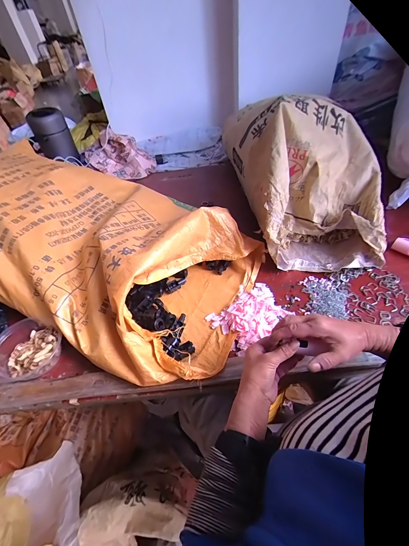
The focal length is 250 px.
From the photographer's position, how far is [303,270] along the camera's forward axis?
632mm

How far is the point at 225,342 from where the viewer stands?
0.502m

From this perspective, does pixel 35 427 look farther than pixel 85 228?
Yes

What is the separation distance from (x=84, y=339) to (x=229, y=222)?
41.8 centimetres

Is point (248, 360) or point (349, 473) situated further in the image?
point (248, 360)

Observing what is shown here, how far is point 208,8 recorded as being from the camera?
1074 mm

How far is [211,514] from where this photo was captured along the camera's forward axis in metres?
0.264

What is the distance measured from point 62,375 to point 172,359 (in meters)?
0.238

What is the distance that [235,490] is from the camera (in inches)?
10.76

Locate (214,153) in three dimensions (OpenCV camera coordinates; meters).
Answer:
(0.048, -0.546, 1.137)

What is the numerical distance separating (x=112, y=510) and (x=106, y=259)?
1.961 feet

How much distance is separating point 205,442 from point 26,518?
1.505 feet

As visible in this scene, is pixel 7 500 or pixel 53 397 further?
pixel 7 500

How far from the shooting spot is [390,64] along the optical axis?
96.1cm

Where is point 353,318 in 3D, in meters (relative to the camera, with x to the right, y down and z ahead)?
(0.317, 0.096, 0.529)

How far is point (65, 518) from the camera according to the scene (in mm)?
587

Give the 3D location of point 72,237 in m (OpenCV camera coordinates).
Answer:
(-0.347, -0.092, 0.652)

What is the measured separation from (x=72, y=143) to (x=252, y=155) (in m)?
0.829

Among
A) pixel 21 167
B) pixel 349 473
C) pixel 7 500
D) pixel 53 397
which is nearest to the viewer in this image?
pixel 349 473

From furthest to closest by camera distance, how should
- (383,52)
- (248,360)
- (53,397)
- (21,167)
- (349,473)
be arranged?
(383,52) → (21,167) → (53,397) → (248,360) → (349,473)

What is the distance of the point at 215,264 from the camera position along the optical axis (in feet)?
2.122

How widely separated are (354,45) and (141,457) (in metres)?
1.608

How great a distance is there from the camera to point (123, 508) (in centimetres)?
59.1
